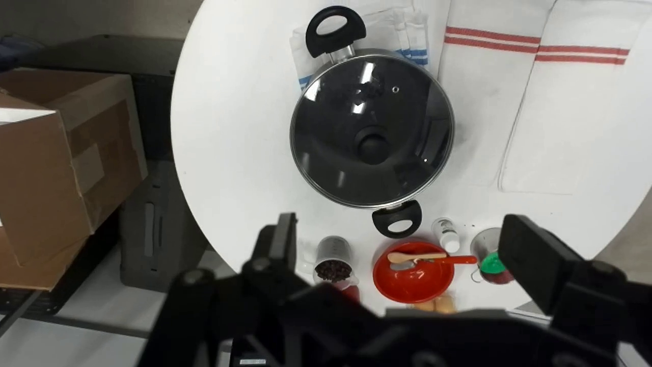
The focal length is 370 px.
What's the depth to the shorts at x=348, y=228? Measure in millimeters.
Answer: I can't see the shorts here.
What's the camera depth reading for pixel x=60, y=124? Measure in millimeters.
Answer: That's 674 mm.
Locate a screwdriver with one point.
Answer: I can't spot any screwdriver.
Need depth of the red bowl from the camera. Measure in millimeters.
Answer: Looks like 830 mm.
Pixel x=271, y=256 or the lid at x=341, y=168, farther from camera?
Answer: The lid at x=341, y=168.
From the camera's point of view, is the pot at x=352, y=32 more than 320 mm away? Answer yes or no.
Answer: Yes
